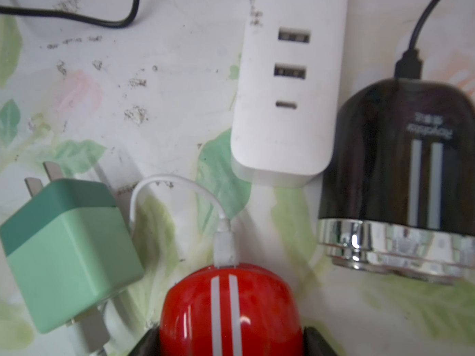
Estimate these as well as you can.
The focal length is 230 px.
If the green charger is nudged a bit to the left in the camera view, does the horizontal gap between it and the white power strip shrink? No
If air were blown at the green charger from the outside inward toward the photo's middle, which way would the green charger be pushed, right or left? Right
